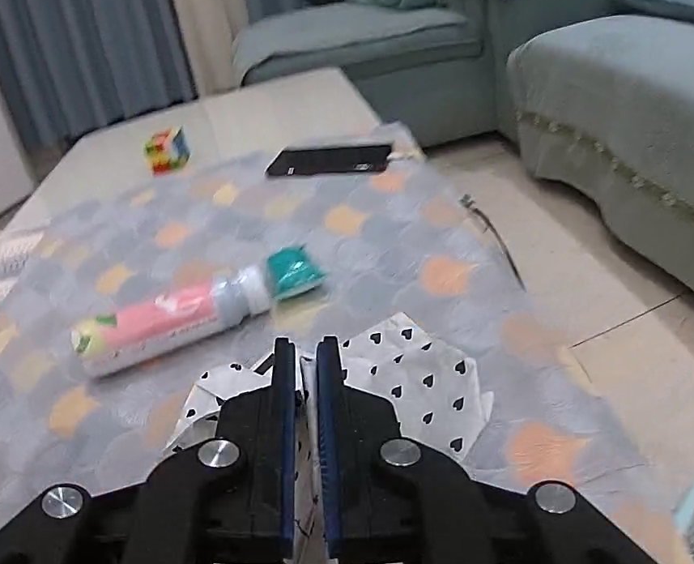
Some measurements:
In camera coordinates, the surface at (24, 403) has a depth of 14.7 inches.
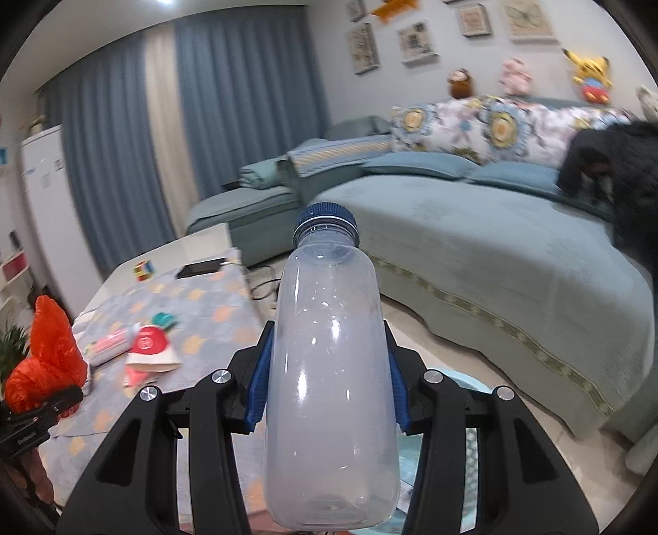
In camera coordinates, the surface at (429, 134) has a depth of 44.0 inches.
